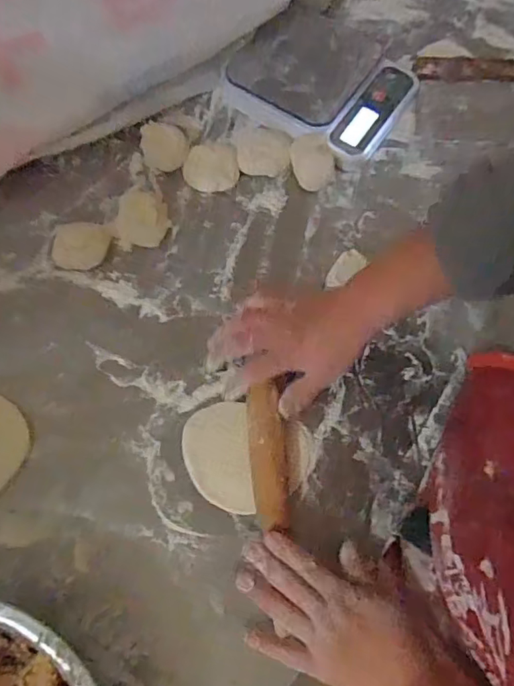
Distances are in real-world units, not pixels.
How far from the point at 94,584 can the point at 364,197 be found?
48.1cm

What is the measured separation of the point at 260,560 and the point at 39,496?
0.212m

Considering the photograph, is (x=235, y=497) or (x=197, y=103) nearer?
(x=235, y=497)

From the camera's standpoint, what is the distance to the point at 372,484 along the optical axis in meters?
0.480

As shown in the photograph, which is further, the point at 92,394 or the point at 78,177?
the point at 78,177

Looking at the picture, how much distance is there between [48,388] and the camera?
0.486 metres

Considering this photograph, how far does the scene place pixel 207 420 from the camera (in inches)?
18.60

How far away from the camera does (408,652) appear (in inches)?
14.85

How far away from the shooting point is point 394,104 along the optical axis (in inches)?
23.71

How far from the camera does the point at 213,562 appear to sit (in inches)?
17.34

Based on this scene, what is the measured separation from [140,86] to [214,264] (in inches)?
8.65

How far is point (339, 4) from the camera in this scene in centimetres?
64.9

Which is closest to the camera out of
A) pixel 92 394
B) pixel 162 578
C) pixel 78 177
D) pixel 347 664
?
pixel 347 664

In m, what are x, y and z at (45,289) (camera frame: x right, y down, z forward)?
(-0.223, -0.055, 0.516)

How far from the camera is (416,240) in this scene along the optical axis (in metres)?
0.560

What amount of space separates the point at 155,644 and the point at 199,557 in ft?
0.265

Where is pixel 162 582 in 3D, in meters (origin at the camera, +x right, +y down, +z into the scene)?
(-0.085, 0.214, 0.436)

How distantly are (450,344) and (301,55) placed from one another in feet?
1.183

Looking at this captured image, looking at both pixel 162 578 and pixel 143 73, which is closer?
pixel 162 578

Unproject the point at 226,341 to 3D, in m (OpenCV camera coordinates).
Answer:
(-0.031, -0.001, 0.494)

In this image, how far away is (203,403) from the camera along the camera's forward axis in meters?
0.485

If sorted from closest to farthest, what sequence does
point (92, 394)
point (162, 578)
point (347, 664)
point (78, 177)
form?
point (347, 664), point (162, 578), point (92, 394), point (78, 177)

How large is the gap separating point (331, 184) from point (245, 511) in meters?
0.360
